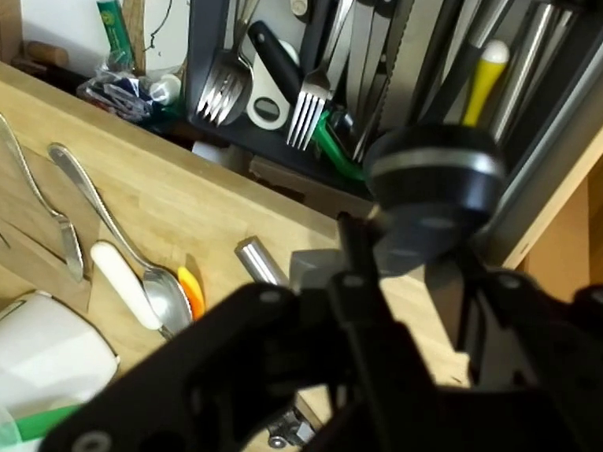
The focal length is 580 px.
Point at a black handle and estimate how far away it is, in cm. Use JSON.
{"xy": [275, 58], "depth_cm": 56.5}
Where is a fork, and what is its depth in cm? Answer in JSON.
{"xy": [318, 90], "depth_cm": 55.3}
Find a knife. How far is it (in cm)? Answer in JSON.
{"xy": [464, 58], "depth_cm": 48.5}
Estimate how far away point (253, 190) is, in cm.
47.2
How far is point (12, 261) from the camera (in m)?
0.657
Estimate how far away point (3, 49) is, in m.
0.697
